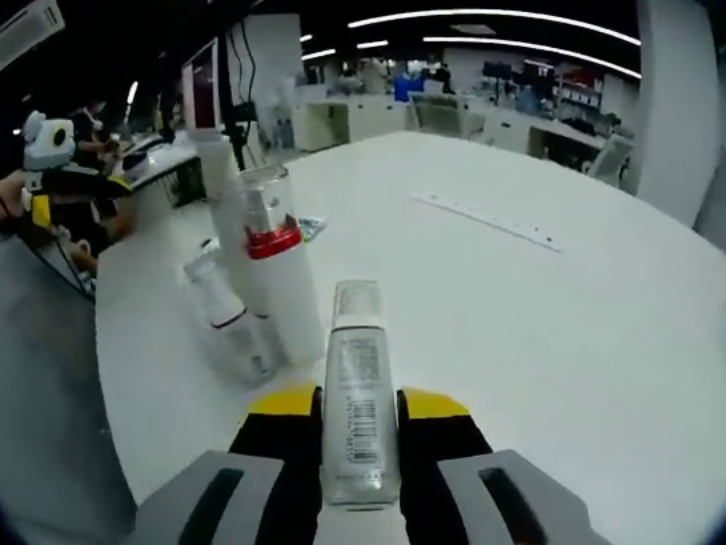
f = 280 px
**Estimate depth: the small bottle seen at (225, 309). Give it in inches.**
around 6.9 inches

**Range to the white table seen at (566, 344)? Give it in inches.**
around 9.1 inches

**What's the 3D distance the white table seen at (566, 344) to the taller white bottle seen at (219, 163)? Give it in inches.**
around 13.8 inches

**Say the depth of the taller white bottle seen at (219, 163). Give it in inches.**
around 6.6 inches

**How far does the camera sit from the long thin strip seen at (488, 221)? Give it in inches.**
around 17.1 inches

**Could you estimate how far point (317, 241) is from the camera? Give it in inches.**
around 16.0 inches

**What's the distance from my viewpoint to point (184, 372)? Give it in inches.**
around 9.1 inches

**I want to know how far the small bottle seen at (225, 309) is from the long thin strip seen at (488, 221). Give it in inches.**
around 16.2 inches

